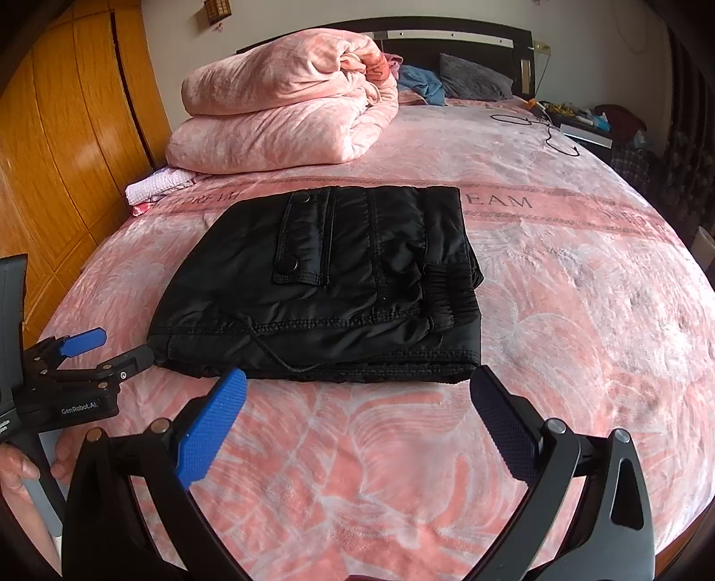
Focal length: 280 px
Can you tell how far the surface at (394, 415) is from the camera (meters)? The surface at (394, 415) sits about 0.210 meters away.
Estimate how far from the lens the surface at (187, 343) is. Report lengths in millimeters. 194 millimeters or so.
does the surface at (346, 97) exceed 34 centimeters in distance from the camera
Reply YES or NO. YES
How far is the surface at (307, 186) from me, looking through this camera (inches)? The camera is 20.2 inches from the surface at (307, 186).
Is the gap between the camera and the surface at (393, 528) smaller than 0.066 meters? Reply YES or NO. NO
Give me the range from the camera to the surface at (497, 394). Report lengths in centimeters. The camera is 8.9 centimeters from the surface at (497, 394).
